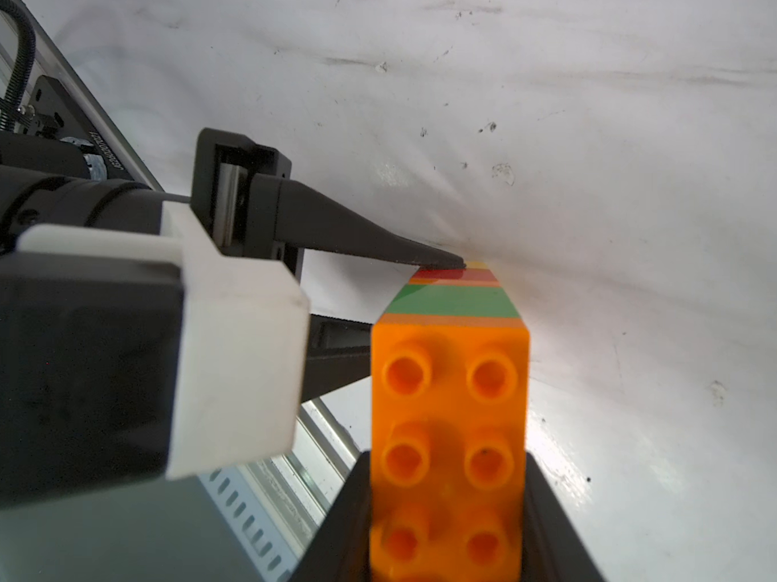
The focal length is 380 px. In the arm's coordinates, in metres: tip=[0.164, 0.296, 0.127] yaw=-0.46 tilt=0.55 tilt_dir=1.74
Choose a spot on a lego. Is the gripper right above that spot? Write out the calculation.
Lego: pixel (451, 336)
Where the gripper would land: (446, 481)
Error right in the image ≈ 0.007 m
Error up in the image ≈ 0.038 m
Image right, in the arm's axes = (cos(yaw), sin(yaw)) = (cos(-0.46), sin(-0.46)) = (0.896, -0.444)
Image up, in the arm's axes = (-sin(yaw), cos(yaw)) = (0.444, 0.896)
Move = error right × image right + error up × image up = 0.007 × (0.896, -0.444) + 0.038 × (0.444, 0.896) = (0.023, 0.031) m
Goal = tip + move = (0.164, 0.296) + (0.023, 0.031) = (0.187, 0.327) m
Distance to move = √(0.023² + 0.031²) = 0.039 m
Lined up (within 0.02 m)? 0.039 ≥ 0.02, so no
